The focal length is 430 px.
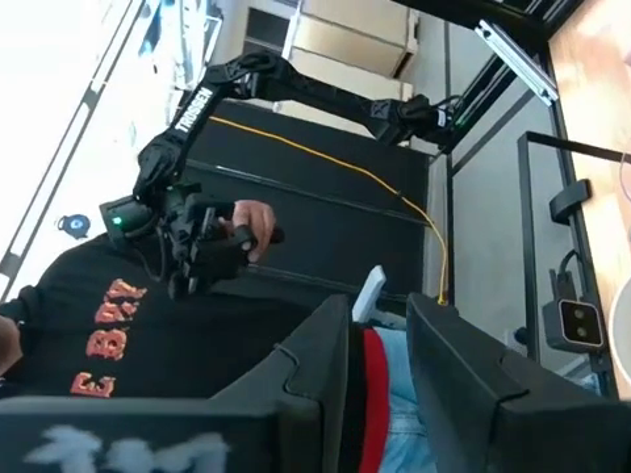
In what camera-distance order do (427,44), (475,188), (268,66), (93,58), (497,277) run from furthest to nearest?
1. (427,44)
2. (93,58)
3. (475,188)
4. (497,277)
5. (268,66)

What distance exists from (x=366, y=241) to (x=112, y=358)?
73.15 inches

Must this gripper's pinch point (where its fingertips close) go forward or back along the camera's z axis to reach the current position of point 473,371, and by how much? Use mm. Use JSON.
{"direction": "back", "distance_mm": 44}

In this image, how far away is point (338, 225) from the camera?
2369 millimetres

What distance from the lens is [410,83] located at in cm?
355.3

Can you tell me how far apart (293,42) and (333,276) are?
2196 mm

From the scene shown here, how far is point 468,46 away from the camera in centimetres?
262.3

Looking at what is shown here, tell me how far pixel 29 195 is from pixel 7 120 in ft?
1.711

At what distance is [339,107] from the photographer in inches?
29.79

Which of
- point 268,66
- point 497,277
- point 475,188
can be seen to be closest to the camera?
point 268,66

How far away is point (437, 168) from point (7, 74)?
2.679m

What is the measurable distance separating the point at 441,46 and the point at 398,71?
65.2 cm

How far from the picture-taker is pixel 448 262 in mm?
2248

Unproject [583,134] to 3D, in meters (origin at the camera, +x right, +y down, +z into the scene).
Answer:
(0.320, -0.122, 0.490)

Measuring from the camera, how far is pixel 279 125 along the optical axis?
8.456 ft

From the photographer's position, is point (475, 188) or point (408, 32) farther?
point (408, 32)

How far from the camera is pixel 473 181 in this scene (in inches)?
86.87

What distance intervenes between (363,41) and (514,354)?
3.790 m

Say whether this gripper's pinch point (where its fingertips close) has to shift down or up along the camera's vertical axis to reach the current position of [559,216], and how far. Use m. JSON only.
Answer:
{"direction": "up", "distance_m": 0.044}

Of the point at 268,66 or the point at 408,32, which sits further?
the point at 408,32

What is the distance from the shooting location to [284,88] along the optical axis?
0.705 m

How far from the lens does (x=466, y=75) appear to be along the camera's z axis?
2579 millimetres

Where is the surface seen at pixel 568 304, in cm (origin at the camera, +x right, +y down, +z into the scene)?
(25.1, 6.7, 40.6)

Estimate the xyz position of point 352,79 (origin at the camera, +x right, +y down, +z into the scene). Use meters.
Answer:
(0.296, -1.229, 3.309)

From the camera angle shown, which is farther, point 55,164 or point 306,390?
point 55,164

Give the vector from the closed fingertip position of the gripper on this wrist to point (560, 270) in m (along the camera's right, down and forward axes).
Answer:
(0.253, 0.017, 0.341)

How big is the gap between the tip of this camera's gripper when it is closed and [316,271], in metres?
2.131
